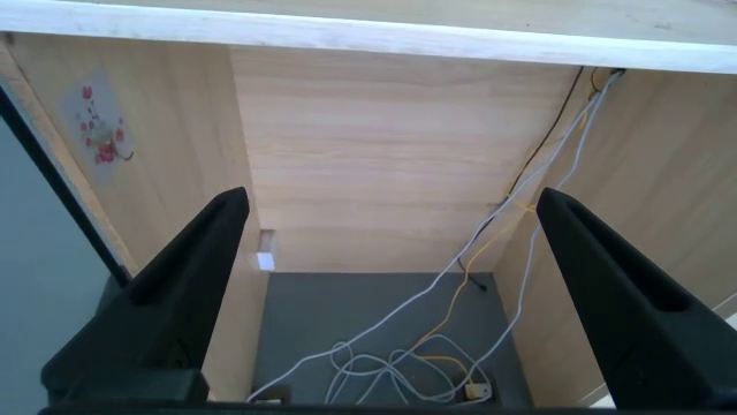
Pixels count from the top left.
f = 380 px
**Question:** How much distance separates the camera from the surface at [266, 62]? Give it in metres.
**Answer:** I'd estimate 0.728 m.

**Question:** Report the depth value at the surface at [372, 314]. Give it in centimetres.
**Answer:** 114.0 cm from the camera.

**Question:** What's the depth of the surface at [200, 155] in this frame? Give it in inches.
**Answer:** Its depth is about 22.0 in.

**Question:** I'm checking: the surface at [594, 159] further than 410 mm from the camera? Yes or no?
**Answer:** Yes.

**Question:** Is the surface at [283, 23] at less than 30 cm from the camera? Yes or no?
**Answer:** Yes.

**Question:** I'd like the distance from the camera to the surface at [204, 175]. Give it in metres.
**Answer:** Estimated at 0.572 m.

